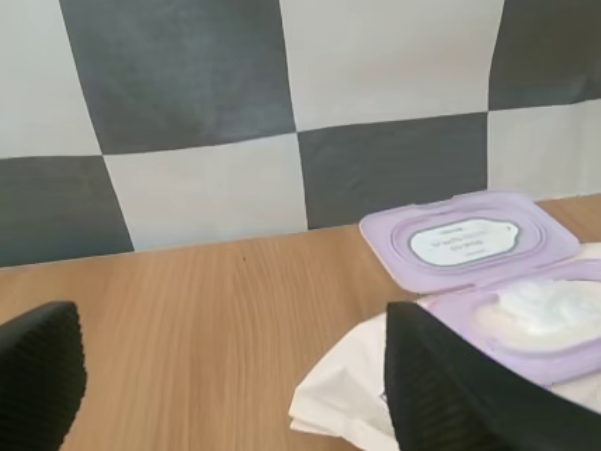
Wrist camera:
[request] Depth to the wet wipes pack at (563, 316), please.
[reply] 0.244 m
[request] The surface at (122, 336) vs the surface at (208, 422), which is nearer the lens?
[reply] the surface at (208, 422)
[request] If you measured from the camera, would the surface at (281, 48) or the surface at (499, 183) be closer?
[reply] the surface at (281, 48)
[request] Give the depth of the surface at (332, 210) relative to the camera.
[reply] 0.465 m
[request] Would you say the surface at (4, 240) lies more than 0.2 m from where the camera is? Write 1 for yes and 0 for no.
[reply] 1
[request] Could you work out the distance between the wet wipes pack at (563, 316) and the surface at (208, 422)?
[reply] 0.194 m
[request] What is the Euclidean distance between the surface at (4, 240) and the surface at (499, 183)?
[reply] 0.427 m
[request] How far is the surface at (589, 180) from where the picture was taken?
[reply] 0.467 m
